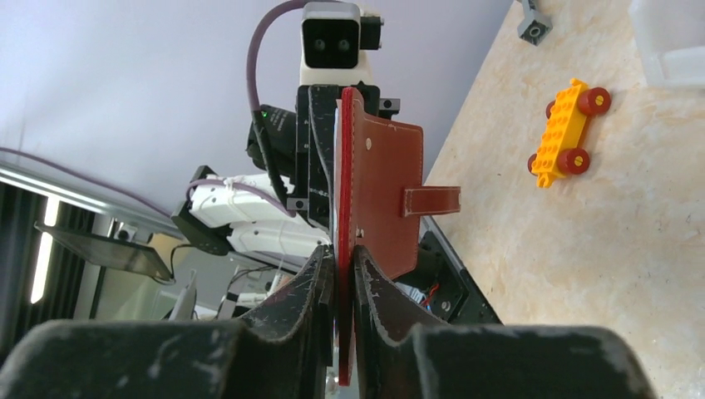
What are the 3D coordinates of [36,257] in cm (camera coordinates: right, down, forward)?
(-272.0, 47.5, 305.2)

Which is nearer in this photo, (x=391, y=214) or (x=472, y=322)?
(x=391, y=214)

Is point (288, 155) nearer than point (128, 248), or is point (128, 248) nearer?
point (288, 155)

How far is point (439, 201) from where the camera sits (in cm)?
19.1

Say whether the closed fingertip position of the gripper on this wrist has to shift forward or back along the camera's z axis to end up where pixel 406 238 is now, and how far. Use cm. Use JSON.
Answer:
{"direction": "forward", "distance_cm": 3.0}

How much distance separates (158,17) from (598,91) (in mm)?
753

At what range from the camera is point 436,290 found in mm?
540

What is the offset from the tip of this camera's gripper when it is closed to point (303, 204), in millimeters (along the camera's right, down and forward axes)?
(-34, -18, 129)

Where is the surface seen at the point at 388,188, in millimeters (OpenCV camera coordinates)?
(16, -6, 162)

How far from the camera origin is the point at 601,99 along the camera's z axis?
0.353m

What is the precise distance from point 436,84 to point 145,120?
2.051 ft

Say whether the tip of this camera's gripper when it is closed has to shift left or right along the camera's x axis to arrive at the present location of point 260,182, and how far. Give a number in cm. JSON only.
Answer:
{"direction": "left", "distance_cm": 11.6}

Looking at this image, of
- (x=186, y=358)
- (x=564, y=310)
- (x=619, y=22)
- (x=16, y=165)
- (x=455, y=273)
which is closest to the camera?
(x=186, y=358)

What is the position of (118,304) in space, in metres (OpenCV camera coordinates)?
(-2.583, 1.132, 3.923)

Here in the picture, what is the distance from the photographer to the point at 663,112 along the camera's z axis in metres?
0.299

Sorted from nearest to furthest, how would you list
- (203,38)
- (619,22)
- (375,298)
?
1. (375,298)
2. (619,22)
3. (203,38)

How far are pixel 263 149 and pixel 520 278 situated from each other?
0.993 feet

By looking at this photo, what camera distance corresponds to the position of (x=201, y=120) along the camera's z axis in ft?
2.523

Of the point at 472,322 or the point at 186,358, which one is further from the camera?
the point at 472,322

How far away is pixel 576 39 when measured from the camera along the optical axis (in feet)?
1.463

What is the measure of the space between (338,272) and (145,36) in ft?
2.604

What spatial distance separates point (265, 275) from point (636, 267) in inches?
30.09

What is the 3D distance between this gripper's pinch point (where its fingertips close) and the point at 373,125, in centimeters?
5.4

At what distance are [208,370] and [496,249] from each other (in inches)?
18.37

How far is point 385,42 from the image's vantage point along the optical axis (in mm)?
733

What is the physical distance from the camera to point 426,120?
0.793m

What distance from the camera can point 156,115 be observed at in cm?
76.0
